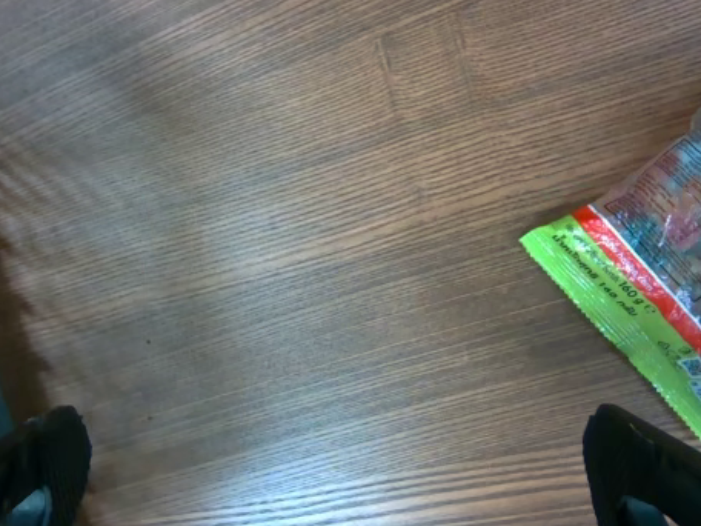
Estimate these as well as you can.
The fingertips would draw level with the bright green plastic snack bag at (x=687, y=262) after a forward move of 117 mm.
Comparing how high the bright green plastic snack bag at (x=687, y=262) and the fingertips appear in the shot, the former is higher.
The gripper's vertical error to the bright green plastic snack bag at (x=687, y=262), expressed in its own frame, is 22 mm down.
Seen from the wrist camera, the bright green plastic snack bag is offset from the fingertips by 148 mm to the right.
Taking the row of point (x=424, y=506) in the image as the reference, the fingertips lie above it.
